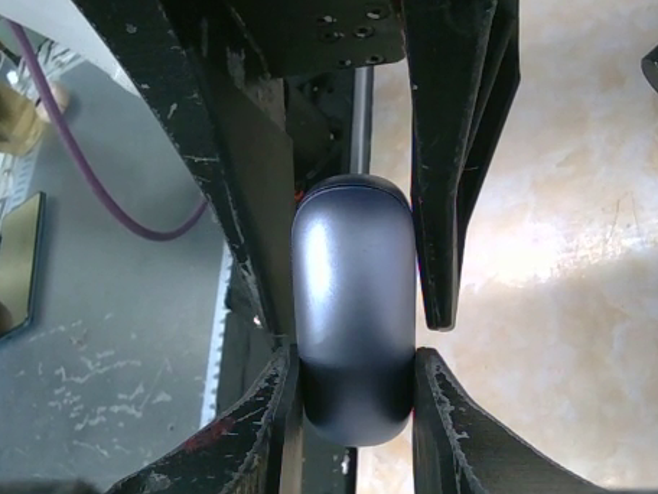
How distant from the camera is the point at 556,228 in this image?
0.347m

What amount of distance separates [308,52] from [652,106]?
0.824ft

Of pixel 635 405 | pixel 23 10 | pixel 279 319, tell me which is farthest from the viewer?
pixel 23 10

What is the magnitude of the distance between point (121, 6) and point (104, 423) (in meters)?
0.451

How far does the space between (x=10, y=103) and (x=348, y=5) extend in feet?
2.382

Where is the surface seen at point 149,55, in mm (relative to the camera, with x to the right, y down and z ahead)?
(-36, -39, 133)

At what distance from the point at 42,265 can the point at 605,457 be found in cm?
58.1

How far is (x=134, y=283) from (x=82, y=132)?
259mm

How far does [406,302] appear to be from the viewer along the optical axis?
5.10 inches

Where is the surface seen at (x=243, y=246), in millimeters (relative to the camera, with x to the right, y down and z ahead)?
(-20, 0, 155)

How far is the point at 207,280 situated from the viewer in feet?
1.657

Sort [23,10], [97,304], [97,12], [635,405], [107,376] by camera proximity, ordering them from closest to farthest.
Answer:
[97,12] < [635,405] < [23,10] < [107,376] < [97,304]

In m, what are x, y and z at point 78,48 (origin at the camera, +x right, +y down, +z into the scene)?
(-0.138, -0.110, 0.364)

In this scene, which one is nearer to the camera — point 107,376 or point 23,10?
point 23,10

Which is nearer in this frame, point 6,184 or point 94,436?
point 94,436

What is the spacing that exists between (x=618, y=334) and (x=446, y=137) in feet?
0.731

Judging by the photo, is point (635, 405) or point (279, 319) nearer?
point (279, 319)

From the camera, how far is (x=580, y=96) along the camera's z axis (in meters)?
0.370

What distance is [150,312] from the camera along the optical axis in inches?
20.99

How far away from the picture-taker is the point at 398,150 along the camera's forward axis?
17.48 inches

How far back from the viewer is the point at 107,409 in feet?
1.697

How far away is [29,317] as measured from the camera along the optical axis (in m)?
0.640

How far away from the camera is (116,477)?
0.480 metres
